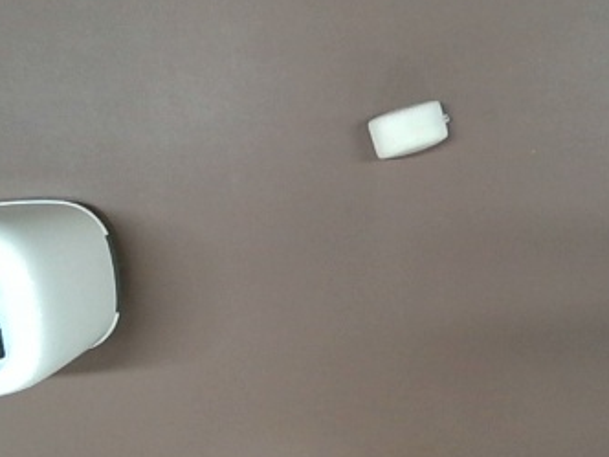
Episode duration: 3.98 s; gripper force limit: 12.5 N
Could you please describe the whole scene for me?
The photo shows a plain, brownish-grey surface that is mostly empty. A small white block-like object with a little tip at one end lies in the upper right part, and a larger white, rounded object comes into view at the left edge.
Longest side of the object near (409, 129) — how long? Give it in cm.
6.7
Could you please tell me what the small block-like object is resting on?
A plain, flat surface
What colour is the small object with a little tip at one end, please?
White
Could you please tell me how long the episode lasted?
The episode lasted 3.98 s.
What's the range from the camera to the object near (409, 129)? Give it in cm.
59.1
Planning a pinch grasp on the object near (409, 129): how wide is it? Give it in cm.
3.8
